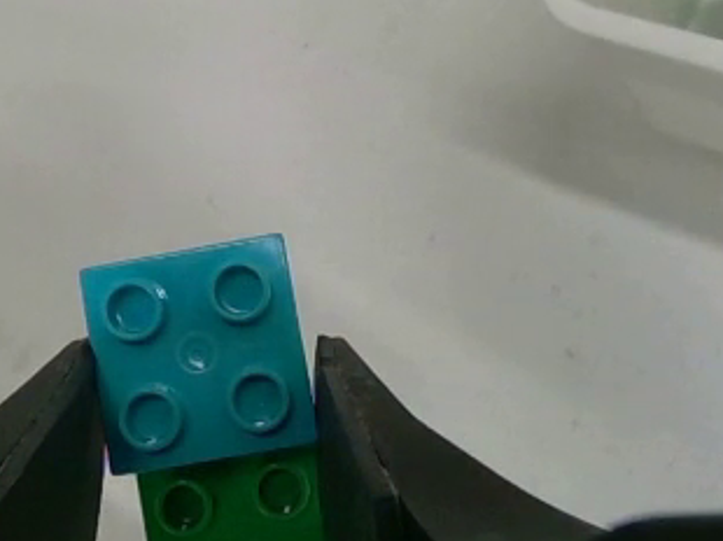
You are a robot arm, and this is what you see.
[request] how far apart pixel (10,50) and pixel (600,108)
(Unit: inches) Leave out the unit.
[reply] 10.3
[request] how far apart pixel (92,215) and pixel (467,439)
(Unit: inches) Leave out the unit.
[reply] 6.9
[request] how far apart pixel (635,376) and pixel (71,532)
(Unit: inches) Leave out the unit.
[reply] 8.1
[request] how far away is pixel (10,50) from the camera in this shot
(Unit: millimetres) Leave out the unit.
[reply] 404
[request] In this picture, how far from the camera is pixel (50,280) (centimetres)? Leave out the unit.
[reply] 36.8
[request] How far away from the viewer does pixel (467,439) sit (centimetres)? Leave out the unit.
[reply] 29.5
